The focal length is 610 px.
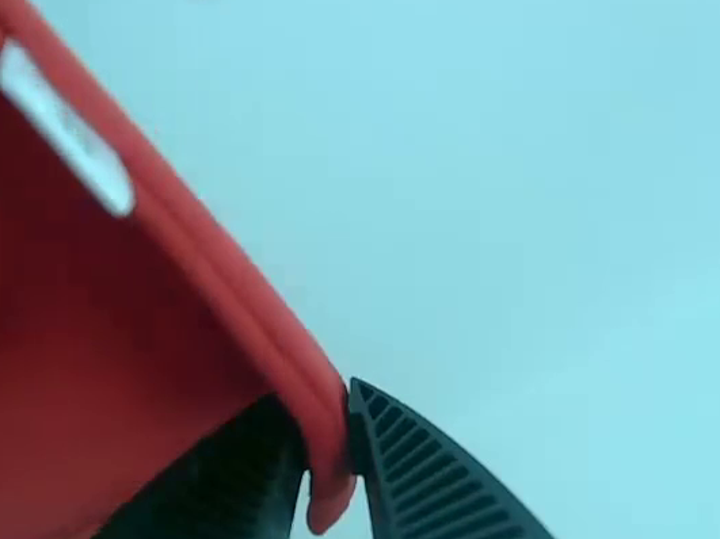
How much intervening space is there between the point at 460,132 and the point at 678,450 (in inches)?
11.76

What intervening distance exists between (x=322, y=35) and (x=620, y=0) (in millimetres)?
213

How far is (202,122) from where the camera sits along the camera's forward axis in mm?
455

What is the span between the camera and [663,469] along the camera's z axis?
467mm

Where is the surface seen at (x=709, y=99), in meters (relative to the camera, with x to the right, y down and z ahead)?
(0.254, -0.124, 0.439)

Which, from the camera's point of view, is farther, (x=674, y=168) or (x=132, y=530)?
(x=674, y=168)

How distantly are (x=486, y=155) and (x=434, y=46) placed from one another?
3.36 inches

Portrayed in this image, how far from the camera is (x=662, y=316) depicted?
1.500 ft

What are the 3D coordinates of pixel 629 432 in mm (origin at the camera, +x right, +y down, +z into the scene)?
(210, 127, 467)

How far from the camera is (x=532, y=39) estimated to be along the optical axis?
435 millimetres

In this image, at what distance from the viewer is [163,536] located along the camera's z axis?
0.084 metres

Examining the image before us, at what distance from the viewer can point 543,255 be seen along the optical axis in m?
0.456

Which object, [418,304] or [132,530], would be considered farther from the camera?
[418,304]

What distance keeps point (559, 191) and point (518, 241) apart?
1.85 inches

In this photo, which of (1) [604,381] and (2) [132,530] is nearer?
(2) [132,530]

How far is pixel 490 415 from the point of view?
18.52 inches

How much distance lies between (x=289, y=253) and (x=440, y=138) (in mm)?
139

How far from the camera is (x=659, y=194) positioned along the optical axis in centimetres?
44.7

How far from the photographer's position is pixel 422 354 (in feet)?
1.525

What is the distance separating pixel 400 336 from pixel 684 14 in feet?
1.017

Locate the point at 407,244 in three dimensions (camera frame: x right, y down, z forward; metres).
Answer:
(0.036, -0.019, 0.456)
